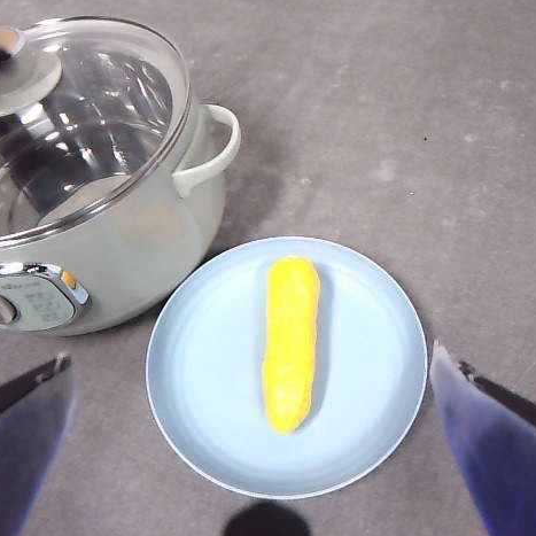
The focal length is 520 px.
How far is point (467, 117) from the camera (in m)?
0.50
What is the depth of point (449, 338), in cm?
38.3
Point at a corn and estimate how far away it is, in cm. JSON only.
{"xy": [292, 341], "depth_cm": 35.8}
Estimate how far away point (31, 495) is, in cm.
10.5
